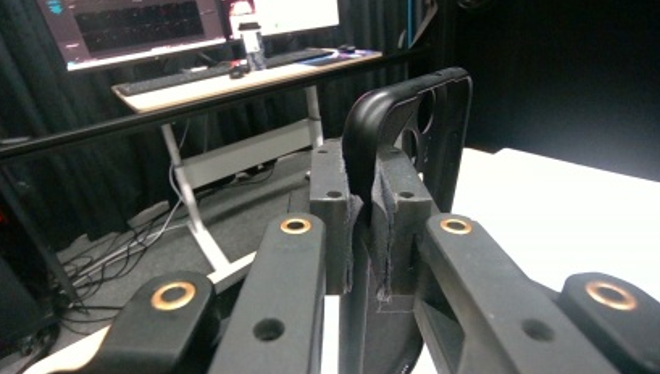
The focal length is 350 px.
Query: Depth reading at the spot at pixel 402,184?
A: 0.3 ft B: 0.1 ft C: 0.6 ft D: 0.2 ft
Result: A
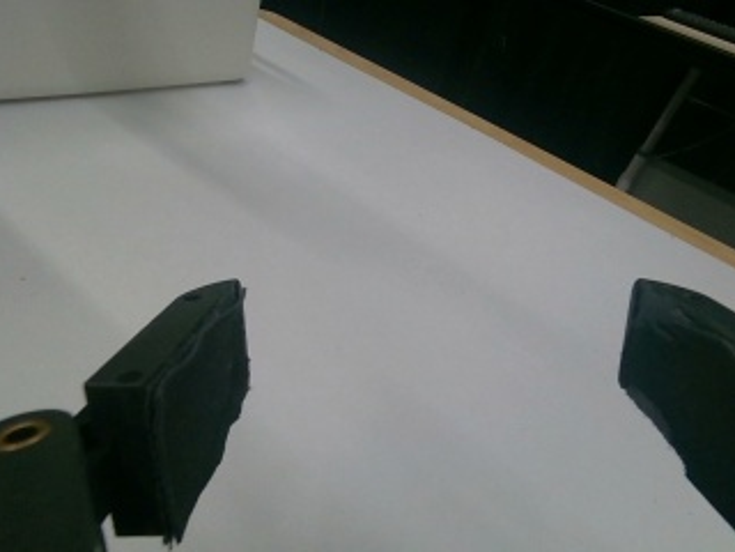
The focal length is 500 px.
Query: Depth reading at the spot at pixel 120,401?
A: 0.4 ft B: 0.2 ft
Result: B
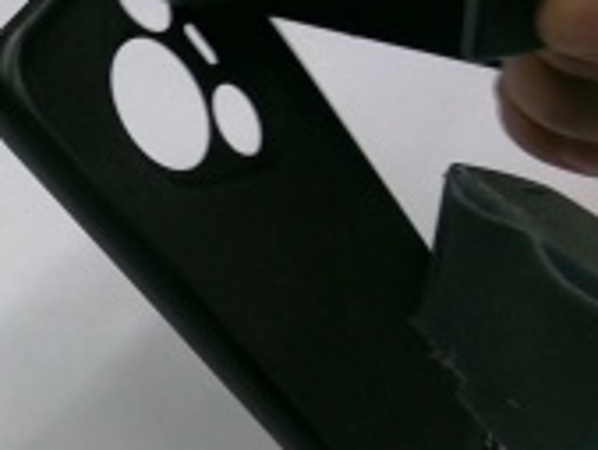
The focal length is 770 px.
Query: Depth reading at the spot at pixel 199,139?
A: 1.3 ft B: 2.4 ft C: 8.3 ft D: 4.5 ft
Result: A
